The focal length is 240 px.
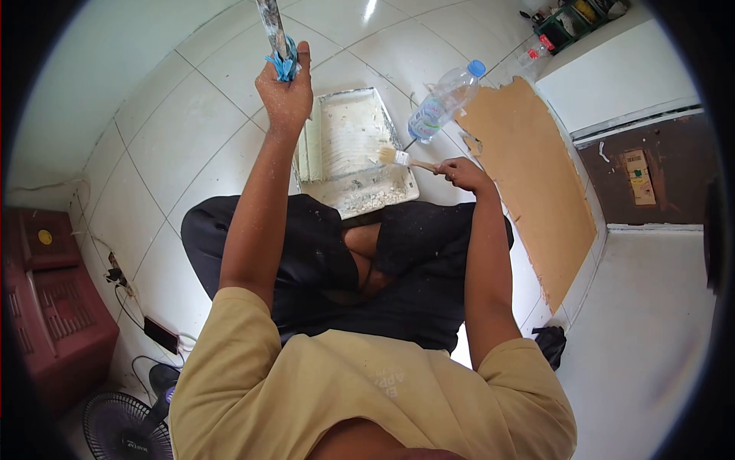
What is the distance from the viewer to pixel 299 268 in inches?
17.23

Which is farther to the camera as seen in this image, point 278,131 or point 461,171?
point 461,171

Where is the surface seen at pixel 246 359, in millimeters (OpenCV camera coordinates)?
(-133, 140, 217)

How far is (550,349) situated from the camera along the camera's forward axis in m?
0.71

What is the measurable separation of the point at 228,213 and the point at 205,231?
0.05 metres

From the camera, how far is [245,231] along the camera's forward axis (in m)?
0.31

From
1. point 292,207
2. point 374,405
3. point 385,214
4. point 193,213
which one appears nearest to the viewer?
point 374,405

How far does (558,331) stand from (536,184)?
2.239 ft

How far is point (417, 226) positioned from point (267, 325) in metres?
0.35

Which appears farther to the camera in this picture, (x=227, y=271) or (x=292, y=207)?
(x=292, y=207)

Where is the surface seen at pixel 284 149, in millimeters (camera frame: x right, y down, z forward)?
(-115, -124, 311)

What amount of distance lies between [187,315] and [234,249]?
463 millimetres

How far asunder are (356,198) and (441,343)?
16.36 inches

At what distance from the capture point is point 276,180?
12.50 inches

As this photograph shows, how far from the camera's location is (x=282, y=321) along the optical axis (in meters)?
0.41

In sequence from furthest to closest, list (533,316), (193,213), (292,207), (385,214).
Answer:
(533,316)
(385,214)
(292,207)
(193,213)

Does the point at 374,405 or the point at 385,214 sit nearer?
the point at 374,405

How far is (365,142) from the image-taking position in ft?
1.97

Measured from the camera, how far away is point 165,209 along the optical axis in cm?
52.6

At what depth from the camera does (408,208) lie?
52.6 cm

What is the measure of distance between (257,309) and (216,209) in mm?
198

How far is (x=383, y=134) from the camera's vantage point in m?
0.61

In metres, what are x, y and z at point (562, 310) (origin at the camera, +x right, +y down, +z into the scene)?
(0.972, 0.364, 0.802)
